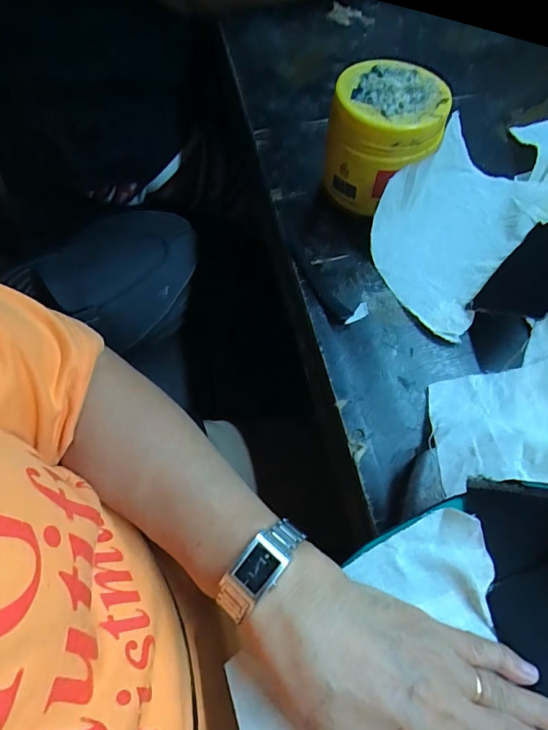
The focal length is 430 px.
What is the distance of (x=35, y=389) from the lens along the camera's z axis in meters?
0.234

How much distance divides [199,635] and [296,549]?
0.113 m

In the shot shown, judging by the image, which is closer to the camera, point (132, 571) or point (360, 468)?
point (132, 571)

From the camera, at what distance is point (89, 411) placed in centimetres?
25.9

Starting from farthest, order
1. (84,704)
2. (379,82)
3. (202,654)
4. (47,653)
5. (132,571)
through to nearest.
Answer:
1. (379,82)
2. (202,654)
3. (132,571)
4. (84,704)
5. (47,653)

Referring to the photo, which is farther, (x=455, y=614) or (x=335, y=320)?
(x=335, y=320)

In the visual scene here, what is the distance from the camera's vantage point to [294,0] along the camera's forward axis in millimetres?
479

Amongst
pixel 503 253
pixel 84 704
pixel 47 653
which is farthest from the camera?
pixel 503 253

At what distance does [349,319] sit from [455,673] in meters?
0.240

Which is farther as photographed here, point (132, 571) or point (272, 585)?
point (132, 571)

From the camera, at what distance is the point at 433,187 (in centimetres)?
39.1

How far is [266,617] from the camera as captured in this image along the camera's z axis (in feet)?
0.692

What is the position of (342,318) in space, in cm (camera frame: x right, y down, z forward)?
(5.7, -3.8, 35.5)

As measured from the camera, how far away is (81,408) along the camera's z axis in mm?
259

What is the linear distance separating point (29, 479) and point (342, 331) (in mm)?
247

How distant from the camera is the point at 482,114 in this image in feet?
1.468

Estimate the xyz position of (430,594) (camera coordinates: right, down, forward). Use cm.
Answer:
(9.2, 13.6, 25.5)

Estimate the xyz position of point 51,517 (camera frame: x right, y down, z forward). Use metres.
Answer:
(-0.098, 0.067, 0.190)

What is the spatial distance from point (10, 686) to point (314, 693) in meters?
0.128

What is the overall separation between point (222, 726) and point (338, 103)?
1.427ft

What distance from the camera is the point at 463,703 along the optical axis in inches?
8.31

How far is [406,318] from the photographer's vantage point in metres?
0.361

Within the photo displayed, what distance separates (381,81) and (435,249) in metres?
0.142
